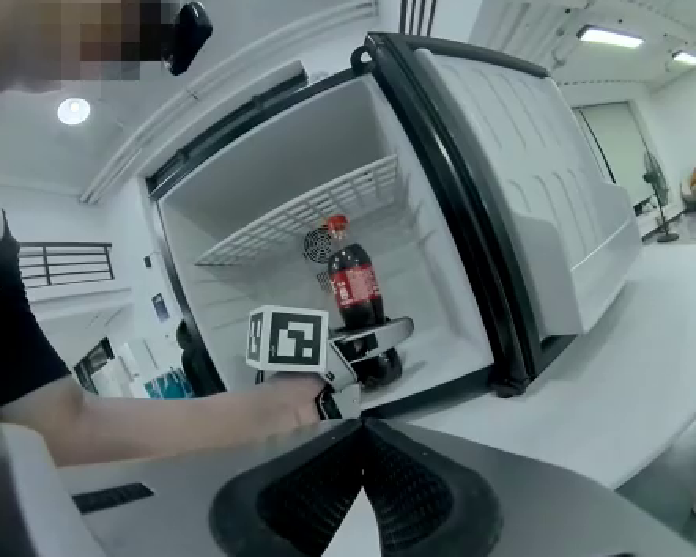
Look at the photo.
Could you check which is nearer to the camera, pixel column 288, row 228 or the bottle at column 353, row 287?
The bottle at column 353, row 287.

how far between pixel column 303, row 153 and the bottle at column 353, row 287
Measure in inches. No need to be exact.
Roughly 10 inches.

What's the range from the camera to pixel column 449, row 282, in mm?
Roughly 330 millimetres.

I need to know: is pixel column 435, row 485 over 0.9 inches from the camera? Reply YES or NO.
YES.

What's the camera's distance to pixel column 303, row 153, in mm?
Roughly 390 millimetres.

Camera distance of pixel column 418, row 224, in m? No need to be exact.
Roughly 0.36 metres.

